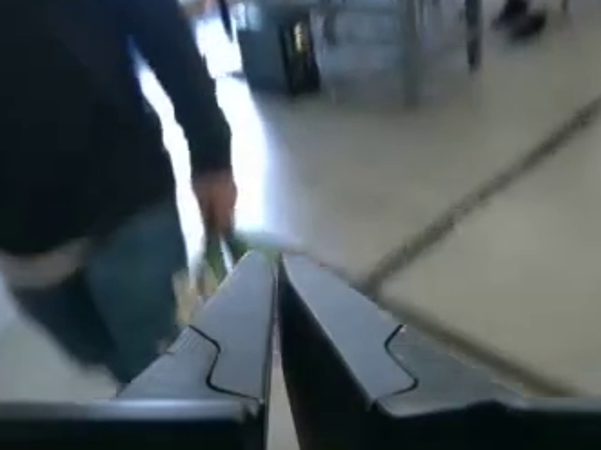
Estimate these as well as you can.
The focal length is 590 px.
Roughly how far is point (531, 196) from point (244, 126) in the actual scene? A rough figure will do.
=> approx. 160 cm
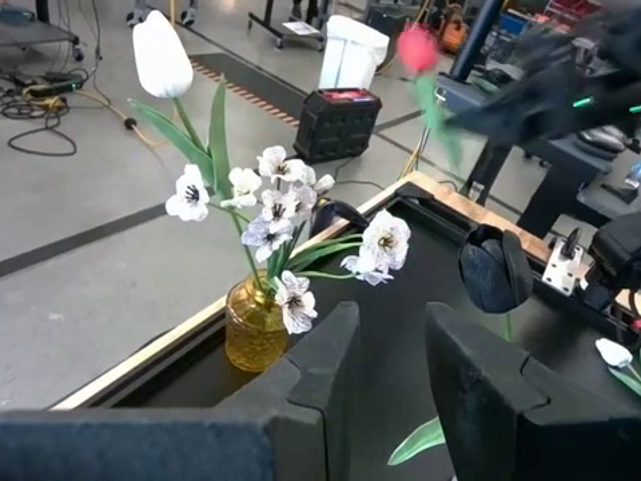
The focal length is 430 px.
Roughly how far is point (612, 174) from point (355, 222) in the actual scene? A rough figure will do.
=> approx. 75 cm
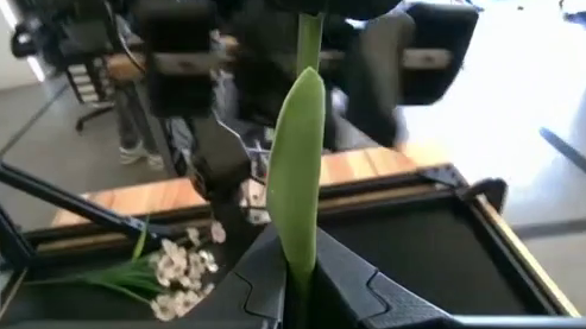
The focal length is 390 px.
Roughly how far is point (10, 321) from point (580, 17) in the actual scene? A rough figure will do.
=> approx. 428 cm
